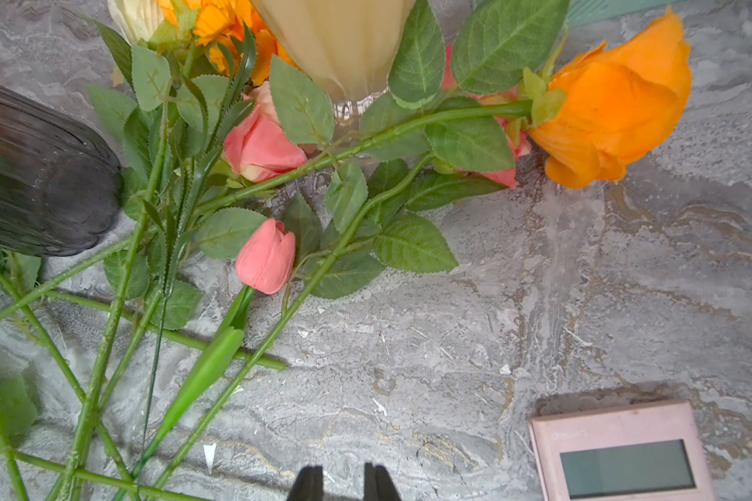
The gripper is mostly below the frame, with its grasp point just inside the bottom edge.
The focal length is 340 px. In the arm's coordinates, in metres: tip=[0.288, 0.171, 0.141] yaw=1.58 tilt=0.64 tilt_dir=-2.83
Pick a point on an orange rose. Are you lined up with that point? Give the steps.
Orange rose: at (617, 98)
Going straight down, the gripper lands at: (391, 401)
Gap right in the image ~ 0.111 m
Gap up in the image ~ 0.142 m
Image right, in the arm's axes = (cos(yaw), sin(yaw)) = (cos(1.58), sin(1.58)) = (-0.009, 1.000)
Image up, in the arm's axes = (-sin(yaw), cos(yaw)) = (-1.000, -0.009)
Move = gap right * image right + gap up * image up = 0.111 * (-0.009, 1.000) + 0.142 * (-1.000, -0.009) = (-0.143, 0.110) m
New position = tip + move = (0.288, 0.171) + (-0.143, 0.110) = (0.145, 0.281) m
Distance to move = sqrt((-0.143)**2 + 0.110**2) = 0.180 m
Lined up (within 0.02 m)? 0.180 >= 0.02, so no
